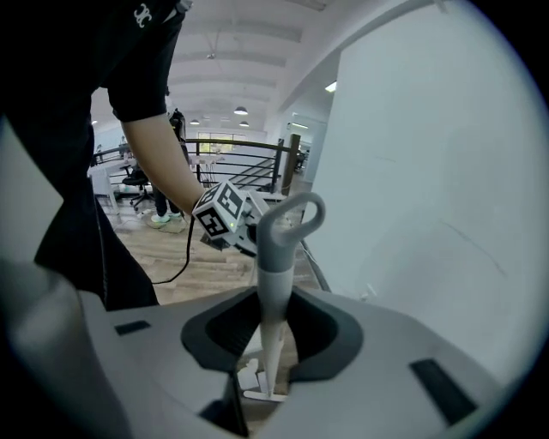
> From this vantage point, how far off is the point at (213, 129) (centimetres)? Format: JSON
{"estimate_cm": 320}
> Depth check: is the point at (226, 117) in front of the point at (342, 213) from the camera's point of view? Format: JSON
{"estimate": false}
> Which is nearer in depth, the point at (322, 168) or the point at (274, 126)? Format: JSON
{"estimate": "point at (322, 168)"}
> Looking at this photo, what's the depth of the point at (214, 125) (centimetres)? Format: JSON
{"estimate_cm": 313}
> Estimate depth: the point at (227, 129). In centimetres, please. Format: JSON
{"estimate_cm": 326}
